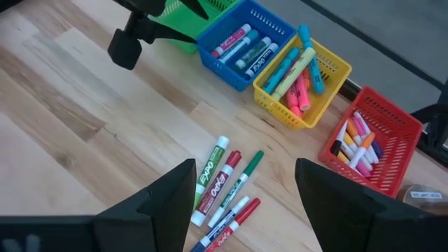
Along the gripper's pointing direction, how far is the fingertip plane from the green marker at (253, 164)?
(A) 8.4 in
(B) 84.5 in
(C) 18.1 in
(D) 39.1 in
(A)
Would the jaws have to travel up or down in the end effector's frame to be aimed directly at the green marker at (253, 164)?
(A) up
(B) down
(B)
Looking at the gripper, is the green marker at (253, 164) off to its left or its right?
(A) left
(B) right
(B)
